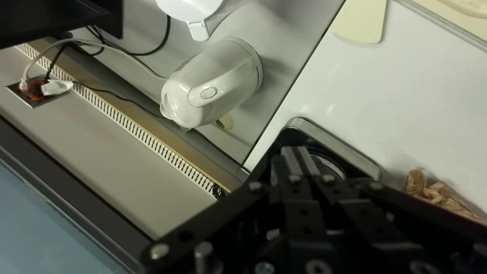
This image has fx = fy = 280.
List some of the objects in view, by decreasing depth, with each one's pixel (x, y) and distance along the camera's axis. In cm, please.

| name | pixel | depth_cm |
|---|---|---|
| white electric kettle | [220, 78] | 52.0 |
| crumpled brown paper | [417, 185] | 43.4 |
| cream cutting board | [358, 21] | 40.0 |

